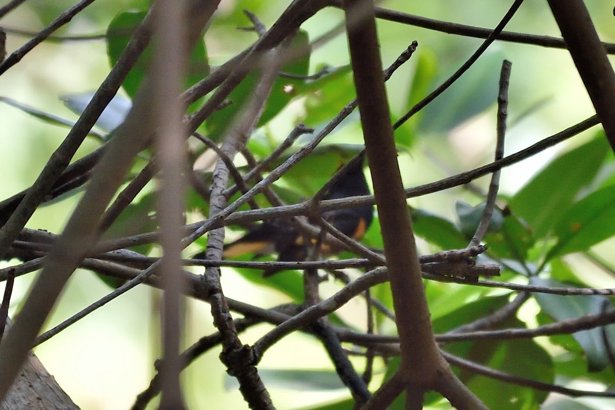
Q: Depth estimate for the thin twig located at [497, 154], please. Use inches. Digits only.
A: 20.0
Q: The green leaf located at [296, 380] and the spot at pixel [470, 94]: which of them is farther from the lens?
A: spot at pixel [470, 94]
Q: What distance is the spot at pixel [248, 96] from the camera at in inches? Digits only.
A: 26.1
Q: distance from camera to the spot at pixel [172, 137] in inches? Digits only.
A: 13.7
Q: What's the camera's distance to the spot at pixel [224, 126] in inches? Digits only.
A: 26.1
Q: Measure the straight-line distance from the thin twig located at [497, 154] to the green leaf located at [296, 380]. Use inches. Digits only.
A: 12.9
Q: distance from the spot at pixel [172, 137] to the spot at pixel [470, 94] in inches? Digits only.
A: 23.1
